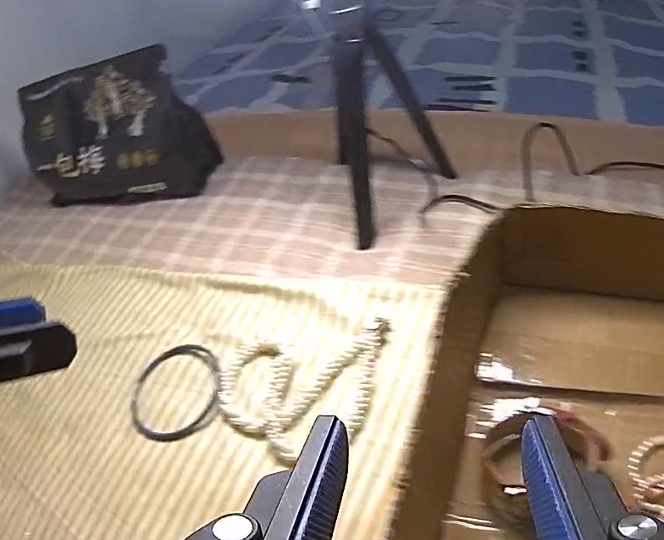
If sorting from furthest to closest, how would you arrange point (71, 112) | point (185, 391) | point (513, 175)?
point (71, 112) → point (513, 175) → point (185, 391)

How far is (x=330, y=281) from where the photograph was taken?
1.175ft

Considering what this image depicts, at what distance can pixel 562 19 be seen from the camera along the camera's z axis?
778 millimetres

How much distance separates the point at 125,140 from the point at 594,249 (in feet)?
1.43

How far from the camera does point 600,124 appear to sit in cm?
46.3

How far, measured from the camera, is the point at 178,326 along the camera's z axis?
0.37m

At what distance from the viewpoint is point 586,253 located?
0.29 meters

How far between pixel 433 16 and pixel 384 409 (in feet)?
2.61

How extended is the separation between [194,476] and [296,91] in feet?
1.74

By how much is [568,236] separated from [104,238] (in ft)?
1.37

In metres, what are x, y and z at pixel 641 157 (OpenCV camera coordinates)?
(0.278, -0.108, 0.409)

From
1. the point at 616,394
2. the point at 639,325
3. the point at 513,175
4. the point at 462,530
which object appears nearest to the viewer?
the point at 462,530

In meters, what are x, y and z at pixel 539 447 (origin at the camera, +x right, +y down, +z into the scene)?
(0.042, 0.037, 0.097)

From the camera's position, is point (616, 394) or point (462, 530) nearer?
point (462, 530)

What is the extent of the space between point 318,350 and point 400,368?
2.16 inches

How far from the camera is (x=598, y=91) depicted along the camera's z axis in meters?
0.55

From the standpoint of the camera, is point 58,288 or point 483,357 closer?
point 483,357

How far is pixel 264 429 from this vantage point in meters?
0.29

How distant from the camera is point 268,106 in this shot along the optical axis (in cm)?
64.7

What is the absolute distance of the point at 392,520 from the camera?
176 millimetres

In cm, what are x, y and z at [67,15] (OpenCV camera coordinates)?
(-42.8, -38.7, 66.5)

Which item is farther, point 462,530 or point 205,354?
point 205,354

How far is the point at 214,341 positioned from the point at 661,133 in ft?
1.50
